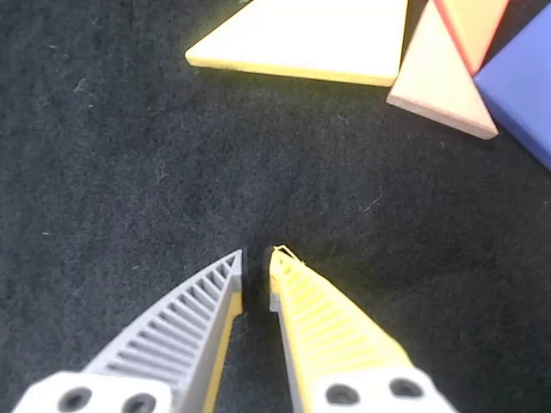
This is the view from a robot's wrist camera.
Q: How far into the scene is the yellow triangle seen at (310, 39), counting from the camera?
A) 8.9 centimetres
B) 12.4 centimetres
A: B
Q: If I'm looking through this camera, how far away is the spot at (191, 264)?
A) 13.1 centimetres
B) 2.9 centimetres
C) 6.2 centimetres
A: A
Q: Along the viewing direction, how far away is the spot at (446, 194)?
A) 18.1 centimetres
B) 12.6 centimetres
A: B
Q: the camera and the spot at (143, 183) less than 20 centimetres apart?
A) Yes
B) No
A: A
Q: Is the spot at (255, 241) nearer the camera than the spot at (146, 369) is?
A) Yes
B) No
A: B
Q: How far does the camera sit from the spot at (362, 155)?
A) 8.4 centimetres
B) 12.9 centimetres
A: B
